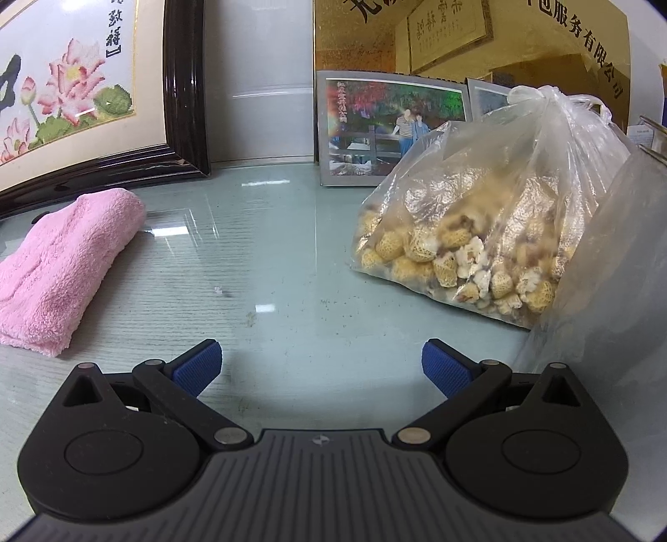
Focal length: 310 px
What distance separates the pink fluffy towel located at [63, 267] from the camera in centimeters? Approximately 16.2 centimetres.
From the camera, how far is the surface at [106, 346] in centimeters? Approximately 15.8 centimetres.
Who's farther from the camera here, the surface at [461, 127] or the surface at [133, 224]? The surface at [133, 224].
